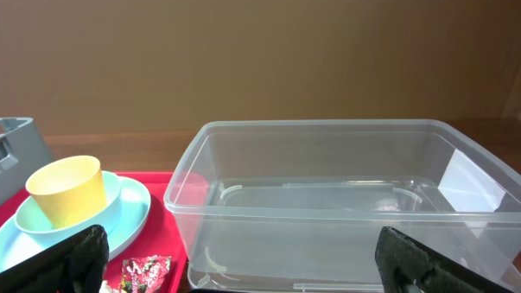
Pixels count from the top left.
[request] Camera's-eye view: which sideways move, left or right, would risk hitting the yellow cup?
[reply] Left
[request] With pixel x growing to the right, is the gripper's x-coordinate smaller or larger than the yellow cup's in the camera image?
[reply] Larger
